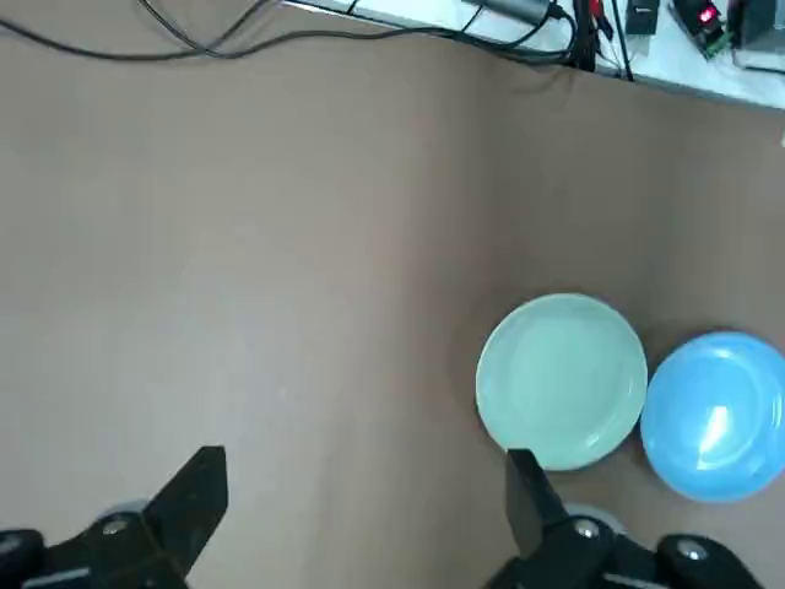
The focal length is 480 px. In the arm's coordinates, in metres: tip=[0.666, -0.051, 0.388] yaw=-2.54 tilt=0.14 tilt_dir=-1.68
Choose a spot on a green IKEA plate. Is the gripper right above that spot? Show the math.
Green IKEA plate: at (562, 371)
Where the gripper would land: (362, 338)
Offset right in the image ≈ 0.231 m
Offset up in the image ≈ -0.041 m
Image right, in the arm's axes = (cos(yaw), sin(yaw)) = (cos(-2.54), sin(-2.54)) = (-0.824, -0.566)
Image up, in the arm's axes = (-sin(yaw), cos(yaw)) = (0.566, -0.824)
Move = offset right · image right + offset up · image up = 0.231 · (-0.824, -0.566) + (-0.041) · (0.566, -0.824) = (-0.214, -0.097) m
Goal = tip + move = (0.666, -0.051) + (-0.214, -0.097) = (0.452, -0.148) m
Distance to move = √((-0.214)² + (-0.097)²) = 0.235 m
Lined up (within 0.02 m)? 0.235 ≥ 0.02, so no
